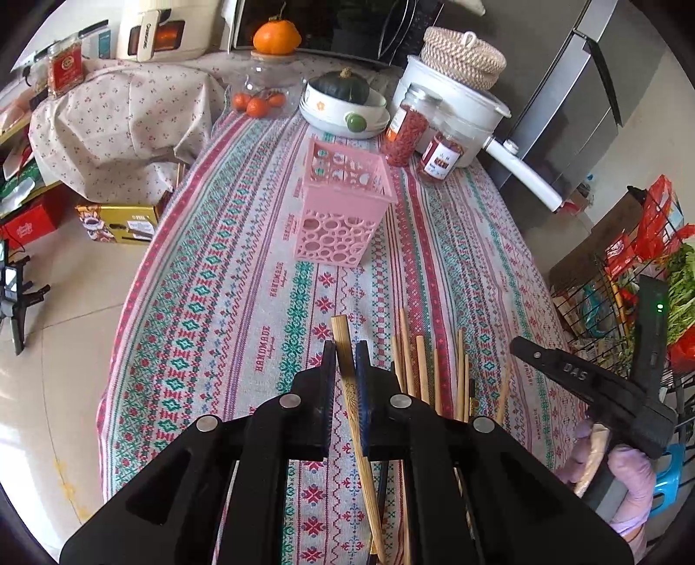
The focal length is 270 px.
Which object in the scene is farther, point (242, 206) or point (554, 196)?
point (554, 196)

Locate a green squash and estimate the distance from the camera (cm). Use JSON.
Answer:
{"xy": [340, 86], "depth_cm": 38.2}

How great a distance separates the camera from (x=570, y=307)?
44.7 centimetres

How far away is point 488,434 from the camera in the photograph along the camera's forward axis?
2.44 inches

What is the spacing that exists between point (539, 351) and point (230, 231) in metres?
0.334

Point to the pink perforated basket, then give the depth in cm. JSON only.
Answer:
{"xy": [343, 204], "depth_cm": 21.9}

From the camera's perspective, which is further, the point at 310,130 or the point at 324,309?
the point at 310,130

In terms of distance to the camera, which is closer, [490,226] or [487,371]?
[487,371]

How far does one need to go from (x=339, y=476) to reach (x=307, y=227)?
219mm

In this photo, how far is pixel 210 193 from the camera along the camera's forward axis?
0.294 metres

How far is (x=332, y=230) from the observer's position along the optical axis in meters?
0.245

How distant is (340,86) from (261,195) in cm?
26.4

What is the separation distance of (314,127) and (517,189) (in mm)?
639

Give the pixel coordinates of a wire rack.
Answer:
[621, 281]

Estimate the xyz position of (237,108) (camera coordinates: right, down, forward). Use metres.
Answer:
(-0.213, -0.341, 0.408)

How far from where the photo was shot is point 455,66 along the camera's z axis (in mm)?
321

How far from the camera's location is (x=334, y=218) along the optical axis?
23.2 cm

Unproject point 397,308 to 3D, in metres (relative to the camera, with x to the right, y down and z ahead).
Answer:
(0.054, 0.027, 0.284)

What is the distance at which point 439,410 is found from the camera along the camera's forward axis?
0.740ft

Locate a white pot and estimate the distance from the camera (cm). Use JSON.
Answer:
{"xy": [452, 108], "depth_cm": 38.3}

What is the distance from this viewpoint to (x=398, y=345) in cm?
26.0
